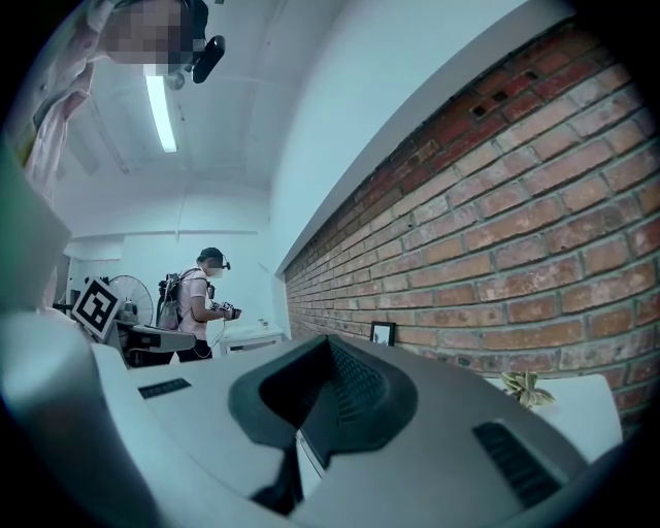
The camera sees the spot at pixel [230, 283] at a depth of 6.4 feet.
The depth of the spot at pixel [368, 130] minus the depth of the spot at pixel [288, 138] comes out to -3.3 feet.
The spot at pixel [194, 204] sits 6.3 feet from the camera.
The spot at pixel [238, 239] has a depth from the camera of 7.1 feet.
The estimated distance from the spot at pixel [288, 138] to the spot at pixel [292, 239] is 3.9 feet.
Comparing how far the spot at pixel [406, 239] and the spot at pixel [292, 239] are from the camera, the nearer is the spot at pixel [406, 239].
